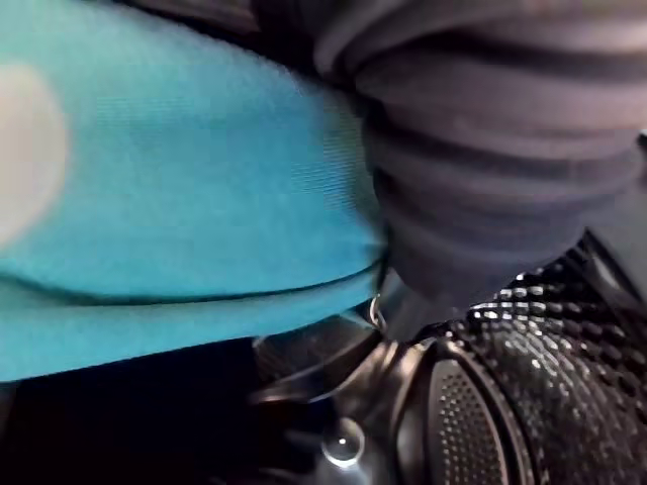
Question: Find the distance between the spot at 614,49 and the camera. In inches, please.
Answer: 1.6 inches

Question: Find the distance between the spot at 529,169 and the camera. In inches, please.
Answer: 2.8 inches

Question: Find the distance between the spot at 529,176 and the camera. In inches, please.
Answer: 2.8 inches

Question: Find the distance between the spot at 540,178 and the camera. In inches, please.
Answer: 2.8 inches

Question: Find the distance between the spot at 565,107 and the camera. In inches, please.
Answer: 2.4 inches

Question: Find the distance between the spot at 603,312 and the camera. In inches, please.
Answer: 5.3 inches

